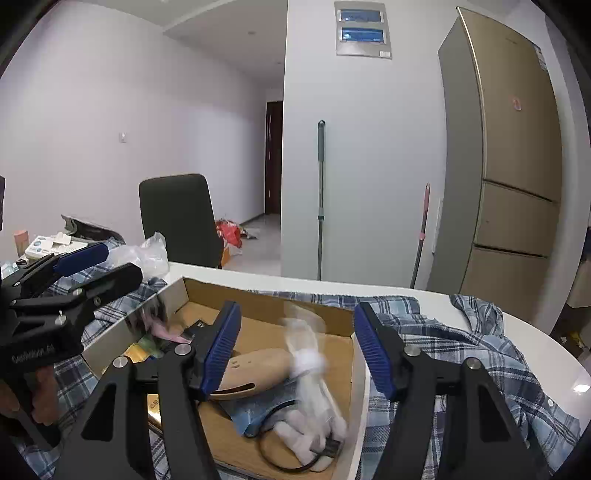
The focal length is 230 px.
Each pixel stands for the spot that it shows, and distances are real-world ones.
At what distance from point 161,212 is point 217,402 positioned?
955 millimetres

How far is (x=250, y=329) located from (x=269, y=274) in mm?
1821

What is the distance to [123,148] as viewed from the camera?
4.191ft

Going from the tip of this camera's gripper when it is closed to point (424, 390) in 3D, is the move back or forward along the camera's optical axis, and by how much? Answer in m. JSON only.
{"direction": "back", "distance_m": 0.077}

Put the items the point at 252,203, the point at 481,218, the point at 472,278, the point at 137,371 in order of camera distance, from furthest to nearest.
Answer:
the point at 252,203
the point at 472,278
the point at 481,218
the point at 137,371

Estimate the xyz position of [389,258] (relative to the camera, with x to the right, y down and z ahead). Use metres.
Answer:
(0.557, 0.070, 1.251)

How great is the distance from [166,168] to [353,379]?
2.228 m

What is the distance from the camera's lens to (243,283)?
370 mm

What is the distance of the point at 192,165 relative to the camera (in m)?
2.164

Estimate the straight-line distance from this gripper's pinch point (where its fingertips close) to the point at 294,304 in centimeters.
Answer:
11.8

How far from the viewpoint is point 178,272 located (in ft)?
1.290

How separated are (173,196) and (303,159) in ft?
2.387

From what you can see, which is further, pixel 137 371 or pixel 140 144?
pixel 140 144

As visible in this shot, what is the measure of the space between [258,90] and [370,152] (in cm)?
317.7

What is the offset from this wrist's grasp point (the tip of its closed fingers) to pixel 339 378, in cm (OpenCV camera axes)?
(4.1, 8.8, 5.6)

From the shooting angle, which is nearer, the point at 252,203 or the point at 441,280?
the point at 441,280

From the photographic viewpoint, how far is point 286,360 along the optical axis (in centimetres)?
14.9

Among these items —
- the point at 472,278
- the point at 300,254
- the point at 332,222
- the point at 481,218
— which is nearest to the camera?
the point at 481,218

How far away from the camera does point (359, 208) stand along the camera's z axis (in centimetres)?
121.6

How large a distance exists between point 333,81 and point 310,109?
0.229 m

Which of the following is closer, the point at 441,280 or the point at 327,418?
the point at 327,418

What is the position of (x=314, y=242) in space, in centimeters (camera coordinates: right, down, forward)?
(11.7, -2.8, 135.2)

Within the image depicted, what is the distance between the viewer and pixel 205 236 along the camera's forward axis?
1.044 metres

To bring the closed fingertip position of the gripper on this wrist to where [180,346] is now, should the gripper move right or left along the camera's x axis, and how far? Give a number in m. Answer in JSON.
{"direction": "left", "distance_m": 0.044}

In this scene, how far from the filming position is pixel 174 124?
1.751 meters

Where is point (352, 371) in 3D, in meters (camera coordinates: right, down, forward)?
(0.056, 0.121, 0.192)

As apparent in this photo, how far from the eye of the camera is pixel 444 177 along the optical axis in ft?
3.333
